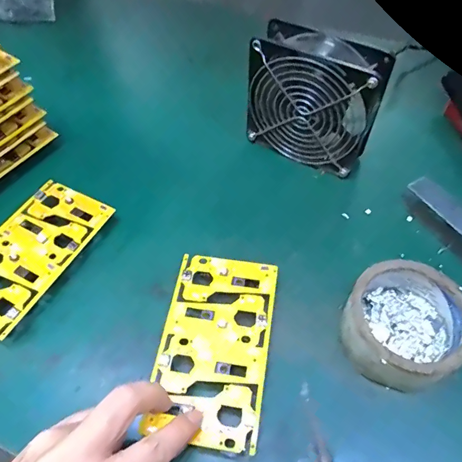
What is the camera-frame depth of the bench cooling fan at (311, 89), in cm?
39.5
